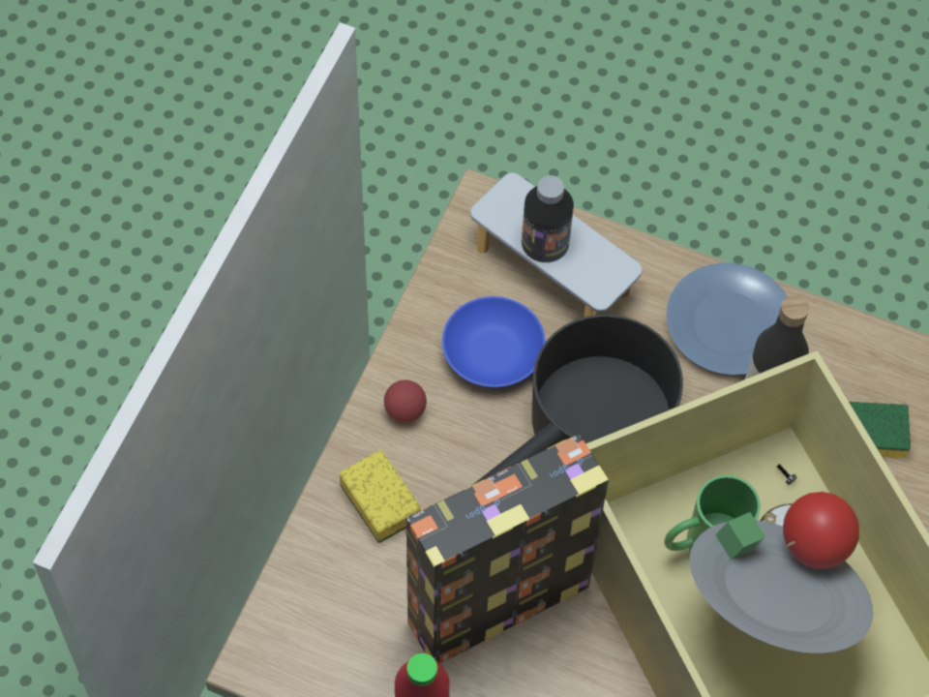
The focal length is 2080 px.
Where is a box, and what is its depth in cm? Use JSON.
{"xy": [503, 549], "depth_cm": 209.1}
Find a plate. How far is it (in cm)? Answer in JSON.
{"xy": [722, 315], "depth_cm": 249.7}
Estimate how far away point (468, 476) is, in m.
2.392
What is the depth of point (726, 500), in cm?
233.5
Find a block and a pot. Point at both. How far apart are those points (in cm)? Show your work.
Block: pixel (740, 535), depth ≈ 219.3 cm
Pot: pixel (598, 382), depth ≈ 245.0 cm
Offset across the image ≈ 20.6 cm
Depth offset = 245.0 − 219.3 = 25.7 cm
Total distance = √(offset across the image² + depth offset²) = √(20.6² + 25.7²) = 32.9 cm
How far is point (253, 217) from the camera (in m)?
2.348
